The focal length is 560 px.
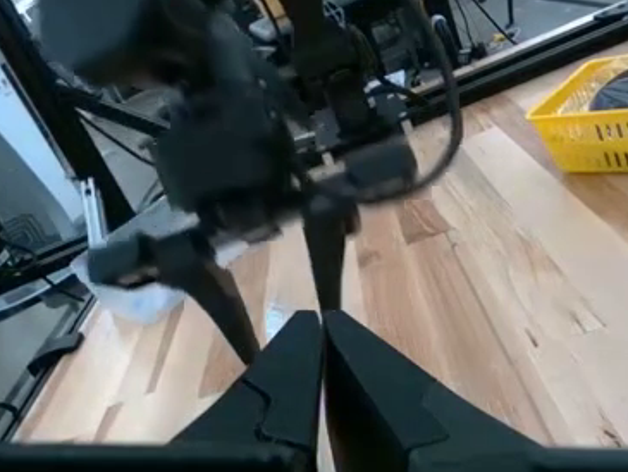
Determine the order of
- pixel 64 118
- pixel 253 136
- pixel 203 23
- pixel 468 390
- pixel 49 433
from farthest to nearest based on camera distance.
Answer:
pixel 64 118 → pixel 49 433 → pixel 468 390 → pixel 203 23 → pixel 253 136

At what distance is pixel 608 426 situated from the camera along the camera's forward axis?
26.4 cm

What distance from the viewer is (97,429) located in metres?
0.412

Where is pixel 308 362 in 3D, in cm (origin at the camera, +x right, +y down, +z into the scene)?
(-0.1, 1.8, 8.0)

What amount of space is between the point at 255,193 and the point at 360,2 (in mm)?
1076

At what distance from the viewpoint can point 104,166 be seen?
746 mm

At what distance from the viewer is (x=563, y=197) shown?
0.446 metres

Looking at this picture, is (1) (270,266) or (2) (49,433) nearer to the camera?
(2) (49,433)

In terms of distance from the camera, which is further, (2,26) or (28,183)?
(28,183)

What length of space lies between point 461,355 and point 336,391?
0.270 meters

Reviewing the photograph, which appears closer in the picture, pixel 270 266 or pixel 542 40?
pixel 270 266

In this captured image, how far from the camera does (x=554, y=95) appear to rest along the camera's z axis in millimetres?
481

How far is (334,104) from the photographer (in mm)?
717

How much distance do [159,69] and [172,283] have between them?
0.107m

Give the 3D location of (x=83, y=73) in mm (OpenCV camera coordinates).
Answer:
(-101, -71, 237)

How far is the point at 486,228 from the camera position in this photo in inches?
17.70

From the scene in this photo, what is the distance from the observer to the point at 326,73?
2.226ft

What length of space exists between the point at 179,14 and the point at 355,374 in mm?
226

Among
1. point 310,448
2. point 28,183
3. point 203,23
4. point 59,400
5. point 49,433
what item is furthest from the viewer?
point 28,183

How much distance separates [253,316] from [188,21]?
0.270 m

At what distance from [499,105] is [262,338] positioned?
0.414 m

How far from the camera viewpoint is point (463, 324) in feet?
1.183

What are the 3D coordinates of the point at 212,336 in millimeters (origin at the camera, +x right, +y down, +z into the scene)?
(-87, 86, 469)
